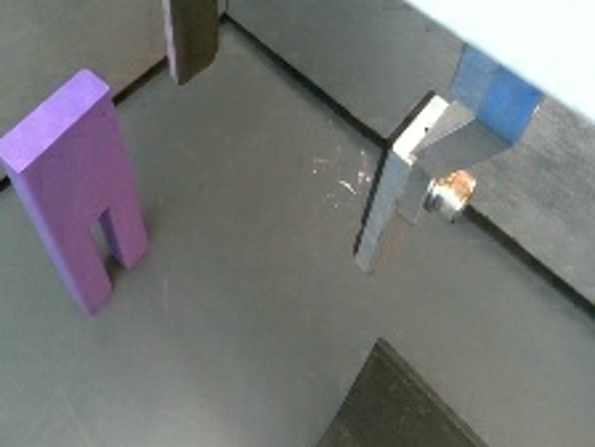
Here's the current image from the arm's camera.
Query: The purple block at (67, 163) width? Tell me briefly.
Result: To grasp the purple block at (67, 163), the gripper must open about 5.5cm.
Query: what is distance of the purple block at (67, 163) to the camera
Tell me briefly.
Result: Seen from the camera, the purple block at (67, 163) lies at a depth of 19.7cm.
